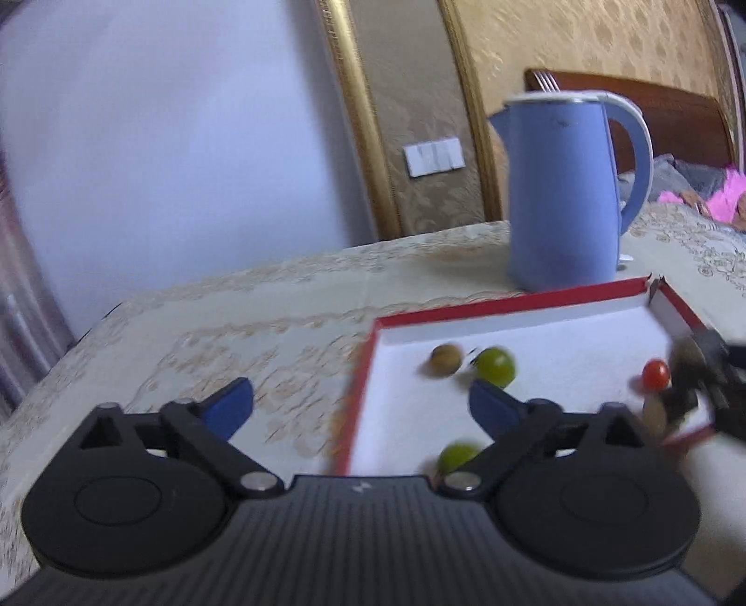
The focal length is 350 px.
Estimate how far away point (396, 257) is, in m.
0.569
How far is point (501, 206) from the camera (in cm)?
102.4
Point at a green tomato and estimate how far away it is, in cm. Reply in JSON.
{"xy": [495, 367], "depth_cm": 24.5}
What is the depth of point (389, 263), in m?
0.556
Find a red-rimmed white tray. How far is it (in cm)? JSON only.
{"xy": [513, 306], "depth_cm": 32.2}
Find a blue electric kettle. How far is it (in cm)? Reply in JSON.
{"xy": [567, 191], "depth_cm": 31.3}
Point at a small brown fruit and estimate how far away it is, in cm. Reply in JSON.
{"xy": [445, 359], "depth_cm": 28.8}
